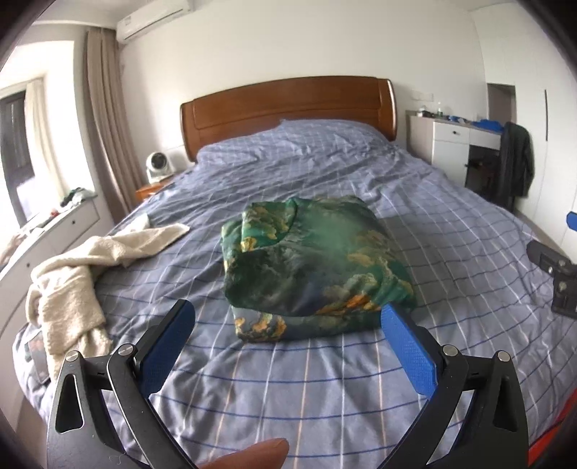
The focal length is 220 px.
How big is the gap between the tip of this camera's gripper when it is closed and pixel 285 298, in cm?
11.4

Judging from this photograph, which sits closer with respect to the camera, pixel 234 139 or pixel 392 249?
pixel 392 249

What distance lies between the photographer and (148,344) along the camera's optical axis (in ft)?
0.23

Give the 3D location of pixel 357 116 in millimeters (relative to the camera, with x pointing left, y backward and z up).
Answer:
(-565, -1522, 981)

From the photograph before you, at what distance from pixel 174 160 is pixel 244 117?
859 millimetres

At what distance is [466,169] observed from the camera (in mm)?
1354

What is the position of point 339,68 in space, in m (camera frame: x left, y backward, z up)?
(-0.442, -1.411, 1.427)

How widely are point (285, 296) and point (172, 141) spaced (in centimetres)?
215.1

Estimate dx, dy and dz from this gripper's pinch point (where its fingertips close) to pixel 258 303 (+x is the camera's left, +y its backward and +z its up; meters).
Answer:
(0.030, -0.108, -0.035)

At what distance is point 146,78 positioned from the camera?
1.41 m

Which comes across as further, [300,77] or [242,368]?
[300,77]

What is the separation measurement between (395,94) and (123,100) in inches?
104.20

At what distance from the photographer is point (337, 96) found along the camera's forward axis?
1462 mm

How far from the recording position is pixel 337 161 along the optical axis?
110.6cm

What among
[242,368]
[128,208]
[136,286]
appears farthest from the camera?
[128,208]

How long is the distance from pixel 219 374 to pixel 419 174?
41.06 inches

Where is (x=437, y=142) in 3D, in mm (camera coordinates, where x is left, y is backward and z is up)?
(-1138, -1282, 732)

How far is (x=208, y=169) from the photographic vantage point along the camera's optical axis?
1.31 metres

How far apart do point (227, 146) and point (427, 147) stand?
1.54 meters

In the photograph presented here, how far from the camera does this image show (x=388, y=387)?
0.688 ft

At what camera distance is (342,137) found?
131.2 centimetres

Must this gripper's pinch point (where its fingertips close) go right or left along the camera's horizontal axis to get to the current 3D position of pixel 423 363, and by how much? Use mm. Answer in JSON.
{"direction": "right", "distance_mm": 50}

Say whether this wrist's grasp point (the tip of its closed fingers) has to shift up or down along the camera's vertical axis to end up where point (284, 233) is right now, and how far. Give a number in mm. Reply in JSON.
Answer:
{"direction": "up", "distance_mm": 44}

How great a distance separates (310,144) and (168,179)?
49.30 inches

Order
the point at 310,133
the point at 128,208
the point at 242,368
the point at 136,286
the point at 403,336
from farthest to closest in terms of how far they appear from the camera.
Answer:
the point at 128,208, the point at 310,133, the point at 136,286, the point at 242,368, the point at 403,336

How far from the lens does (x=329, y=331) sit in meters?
0.28

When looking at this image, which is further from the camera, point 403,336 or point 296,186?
point 296,186
